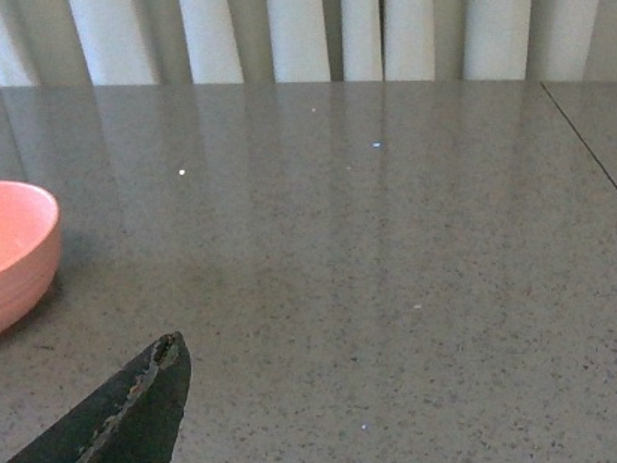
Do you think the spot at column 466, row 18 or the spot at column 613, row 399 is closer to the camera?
Going with the spot at column 613, row 399.
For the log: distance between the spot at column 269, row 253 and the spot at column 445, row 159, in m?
Estimated: 0.195 m.
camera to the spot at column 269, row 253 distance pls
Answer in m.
Its depth is about 0.405 m.
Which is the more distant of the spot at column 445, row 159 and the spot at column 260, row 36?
Probably the spot at column 260, row 36.
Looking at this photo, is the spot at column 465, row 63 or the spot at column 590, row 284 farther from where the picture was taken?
My answer is the spot at column 465, row 63.
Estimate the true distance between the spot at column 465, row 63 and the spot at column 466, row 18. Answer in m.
Roughly 0.051 m in a straight line.
